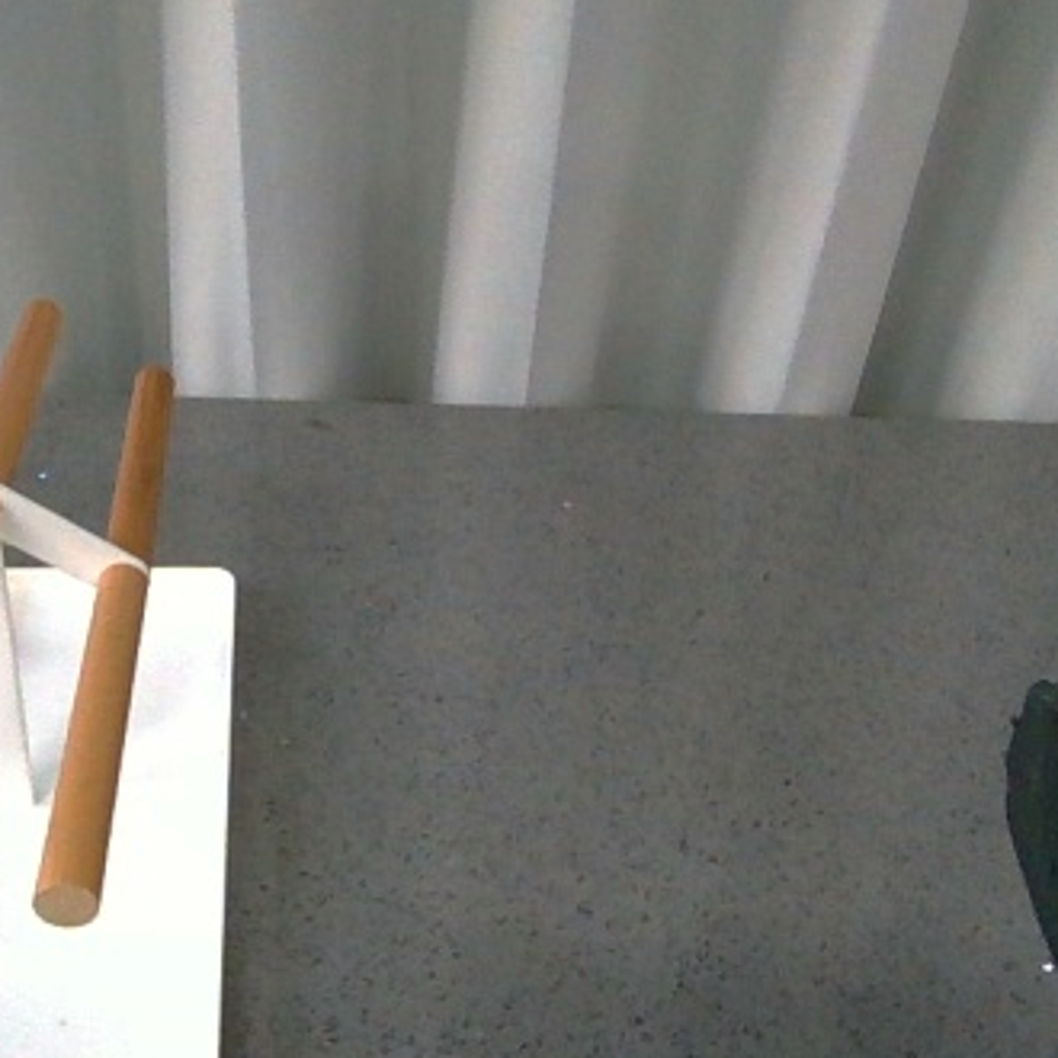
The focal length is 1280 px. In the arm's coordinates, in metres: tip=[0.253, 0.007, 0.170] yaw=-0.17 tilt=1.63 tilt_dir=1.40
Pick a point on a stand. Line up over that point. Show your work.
Stand: pixel (139, 973)
Going straight down, the gripper lands: below the image
Offset right in the image ≈ -0.070 m
Offset up in the image ≈ 0.199 m
Image right, in the arm's axes = (cos(yaw), sin(yaw)) = (cos(-0.17), sin(-0.17)) = (0.986, -0.169)
Image up, in the arm's axes = (-sin(yaw), cos(yaw)) = (0.169, 0.986)
Move = offset right · image right + offset up · image up = -0.070 · (0.986, -0.169) + 0.199 · (0.169, 0.986) = (-0.035, 0.208) m
Target = tip + move = (0.253, 0.007) + (-0.035, 0.208) = (0.218, 0.215) m
Length of the move = √((-0.035)² + 0.208²) = 0.211 m
Lined up already (within 0.02 m)? 0.211 ≥ 0.02, so no
